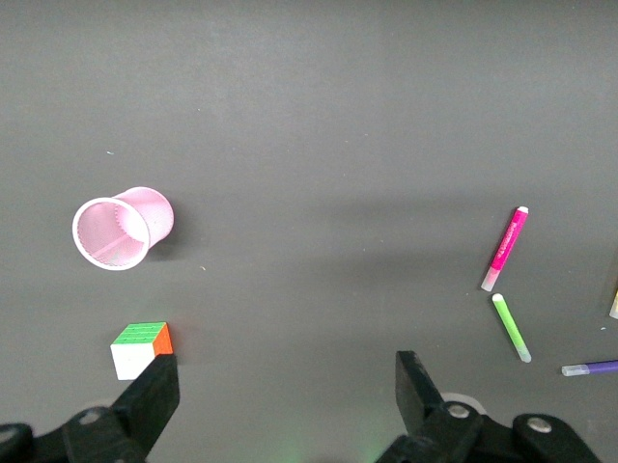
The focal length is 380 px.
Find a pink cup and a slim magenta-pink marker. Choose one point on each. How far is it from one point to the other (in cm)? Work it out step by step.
Pink cup: pixel (117, 229), depth ≈ 52.2 cm
Slim magenta-pink marker: pixel (519, 216), depth ≈ 52.5 cm
Offset in the image plane ≈ 56.7 cm
Depth offset = 52.5 - 52.2 = 0.3 cm
Distance = √(offset in the image plane² + depth offset²) = √(56.7² + 0.3²) = 56.7 cm
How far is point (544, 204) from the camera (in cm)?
52.6
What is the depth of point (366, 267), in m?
0.554
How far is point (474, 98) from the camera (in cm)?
48.6
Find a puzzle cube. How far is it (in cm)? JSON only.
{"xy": [142, 341], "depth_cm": 53.8}
